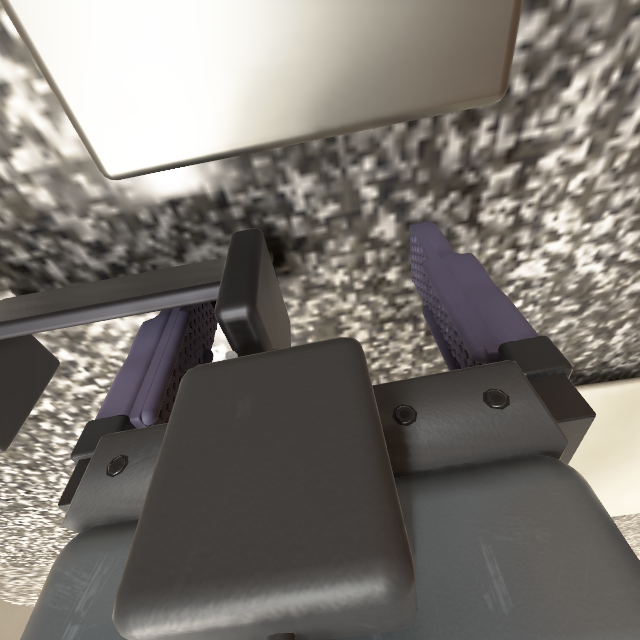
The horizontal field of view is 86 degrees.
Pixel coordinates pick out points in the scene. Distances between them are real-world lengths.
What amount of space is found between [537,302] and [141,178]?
19.4cm

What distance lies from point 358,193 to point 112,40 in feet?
0.279

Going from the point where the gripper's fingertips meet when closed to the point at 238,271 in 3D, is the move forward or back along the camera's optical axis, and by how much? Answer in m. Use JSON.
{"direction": "back", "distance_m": 0.054}

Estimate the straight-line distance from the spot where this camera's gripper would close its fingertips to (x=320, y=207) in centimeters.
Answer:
3.2

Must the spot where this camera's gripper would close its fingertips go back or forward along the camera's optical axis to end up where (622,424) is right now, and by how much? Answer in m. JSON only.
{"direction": "forward", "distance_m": 0.098}

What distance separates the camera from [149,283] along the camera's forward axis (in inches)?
4.80

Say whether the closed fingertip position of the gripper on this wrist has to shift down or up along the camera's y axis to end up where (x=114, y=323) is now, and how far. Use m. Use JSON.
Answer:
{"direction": "down", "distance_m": 0.022}

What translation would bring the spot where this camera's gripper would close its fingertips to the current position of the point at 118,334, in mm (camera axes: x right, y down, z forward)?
(-96, 28, 18)

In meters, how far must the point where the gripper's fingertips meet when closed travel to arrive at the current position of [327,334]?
0.042

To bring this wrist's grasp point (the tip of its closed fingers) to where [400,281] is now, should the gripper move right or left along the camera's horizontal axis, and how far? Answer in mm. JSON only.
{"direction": "right", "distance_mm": 45}

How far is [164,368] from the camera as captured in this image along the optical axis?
109 millimetres

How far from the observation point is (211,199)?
0.432 ft

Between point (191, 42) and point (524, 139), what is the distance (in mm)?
114

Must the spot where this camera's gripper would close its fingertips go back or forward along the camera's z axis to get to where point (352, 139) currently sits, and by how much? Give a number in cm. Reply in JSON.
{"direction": "back", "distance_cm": 3.6}

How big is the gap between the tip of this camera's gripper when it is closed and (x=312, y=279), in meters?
0.005

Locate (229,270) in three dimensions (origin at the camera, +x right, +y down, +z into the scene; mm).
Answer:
(-28, -15, 104)

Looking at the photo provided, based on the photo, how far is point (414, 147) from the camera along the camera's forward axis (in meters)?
0.125

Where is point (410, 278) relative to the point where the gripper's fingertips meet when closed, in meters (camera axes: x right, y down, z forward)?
(0.050, 0.001, 0.008)

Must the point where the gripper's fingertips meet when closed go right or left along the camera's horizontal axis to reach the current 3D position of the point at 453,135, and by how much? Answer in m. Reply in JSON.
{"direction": "right", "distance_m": 0.054}

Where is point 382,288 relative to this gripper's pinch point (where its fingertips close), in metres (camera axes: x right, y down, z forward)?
(0.037, 0.005, 0.011)
